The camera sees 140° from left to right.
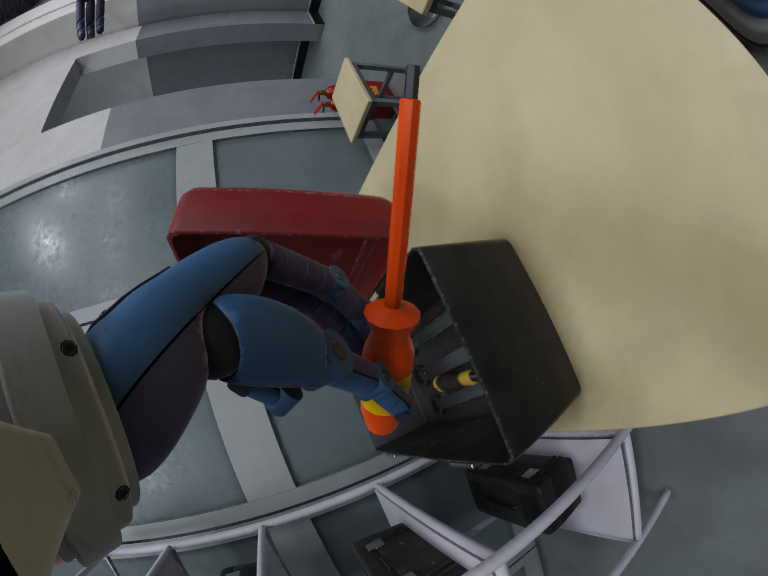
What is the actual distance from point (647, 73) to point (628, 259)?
0.155 m

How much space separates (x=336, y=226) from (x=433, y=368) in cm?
34.0

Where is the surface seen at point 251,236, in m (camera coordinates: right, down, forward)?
(-0.058, -0.022, 0.128)

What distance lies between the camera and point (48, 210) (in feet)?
3.144

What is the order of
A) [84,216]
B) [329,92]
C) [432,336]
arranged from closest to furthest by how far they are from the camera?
[432,336] < [84,216] < [329,92]

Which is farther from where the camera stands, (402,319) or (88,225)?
(88,225)

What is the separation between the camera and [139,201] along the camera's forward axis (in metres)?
1.192

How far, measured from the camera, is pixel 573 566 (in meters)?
1.005

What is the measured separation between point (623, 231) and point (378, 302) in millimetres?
212

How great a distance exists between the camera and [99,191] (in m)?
1.114

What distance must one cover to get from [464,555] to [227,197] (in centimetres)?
74.7

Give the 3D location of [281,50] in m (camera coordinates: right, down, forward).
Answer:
(-1.092, -2.531, 2.568)

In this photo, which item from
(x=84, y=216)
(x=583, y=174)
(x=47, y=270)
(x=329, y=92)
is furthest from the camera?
(x=329, y=92)

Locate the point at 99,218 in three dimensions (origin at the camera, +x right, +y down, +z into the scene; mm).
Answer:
(-1410, -344, 1083)

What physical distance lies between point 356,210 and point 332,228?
0.103 ft

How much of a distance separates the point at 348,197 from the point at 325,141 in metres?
1.650

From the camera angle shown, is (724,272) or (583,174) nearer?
(724,272)

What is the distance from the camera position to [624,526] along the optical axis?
56.5 cm

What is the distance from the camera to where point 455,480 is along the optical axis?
50.64 inches

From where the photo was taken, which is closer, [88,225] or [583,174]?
[583,174]

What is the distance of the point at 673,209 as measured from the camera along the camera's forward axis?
0.525 ft

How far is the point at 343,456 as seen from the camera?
1172 millimetres

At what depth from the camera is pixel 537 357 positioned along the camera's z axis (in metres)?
0.263
